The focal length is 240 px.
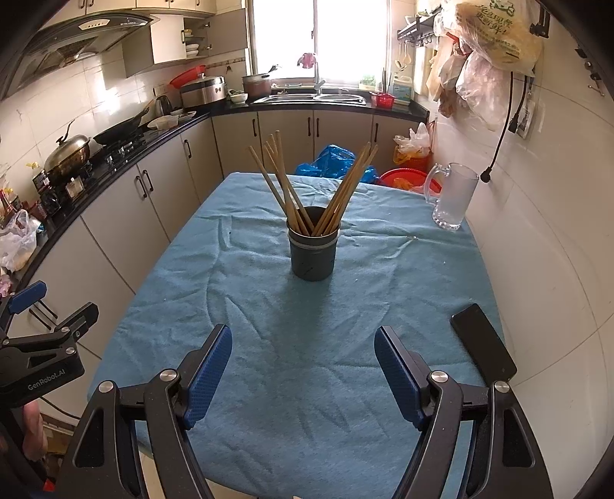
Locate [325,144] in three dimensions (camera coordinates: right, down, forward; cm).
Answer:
(15.2, -78.7, 139.1)

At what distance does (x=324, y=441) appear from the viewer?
0.232m

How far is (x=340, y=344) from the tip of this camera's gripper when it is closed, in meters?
0.218

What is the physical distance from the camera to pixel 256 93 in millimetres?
1440

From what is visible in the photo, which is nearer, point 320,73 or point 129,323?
point 129,323

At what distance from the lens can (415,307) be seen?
0.361m

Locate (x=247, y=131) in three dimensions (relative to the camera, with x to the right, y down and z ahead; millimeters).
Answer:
(-379, -914, 1401)

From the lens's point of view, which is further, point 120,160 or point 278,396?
point 120,160

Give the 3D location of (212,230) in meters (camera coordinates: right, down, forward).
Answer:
(-0.200, -0.077, 0.496)

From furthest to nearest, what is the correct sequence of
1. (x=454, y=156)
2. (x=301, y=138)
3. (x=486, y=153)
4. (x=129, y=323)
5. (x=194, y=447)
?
(x=301, y=138), (x=454, y=156), (x=486, y=153), (x=129, y=323), (x=194, y=447)

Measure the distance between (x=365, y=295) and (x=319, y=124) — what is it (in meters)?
1.305

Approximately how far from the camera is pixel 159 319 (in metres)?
0.346

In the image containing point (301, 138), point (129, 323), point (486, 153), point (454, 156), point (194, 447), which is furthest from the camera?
point (301, 138)

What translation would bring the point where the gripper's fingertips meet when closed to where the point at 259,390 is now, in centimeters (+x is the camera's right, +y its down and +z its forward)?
(-5.8, 13.1, 15.1)

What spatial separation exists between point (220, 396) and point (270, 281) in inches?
8.17

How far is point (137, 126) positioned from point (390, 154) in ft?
5.155

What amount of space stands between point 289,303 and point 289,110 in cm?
135.8

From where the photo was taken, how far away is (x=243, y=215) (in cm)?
52.5

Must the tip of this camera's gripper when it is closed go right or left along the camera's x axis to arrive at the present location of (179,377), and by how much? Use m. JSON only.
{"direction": "left", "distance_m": 0.050}

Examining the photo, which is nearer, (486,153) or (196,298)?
(196,298)

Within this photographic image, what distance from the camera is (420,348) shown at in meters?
0.313

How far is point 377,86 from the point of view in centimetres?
139.5

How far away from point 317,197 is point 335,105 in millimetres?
1011

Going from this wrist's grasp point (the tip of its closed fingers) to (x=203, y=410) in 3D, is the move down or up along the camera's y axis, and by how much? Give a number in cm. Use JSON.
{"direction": "down", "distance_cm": 2.2}

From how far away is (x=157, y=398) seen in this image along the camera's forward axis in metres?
0.064

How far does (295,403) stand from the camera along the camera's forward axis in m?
0.269

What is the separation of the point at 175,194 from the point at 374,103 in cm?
136.5
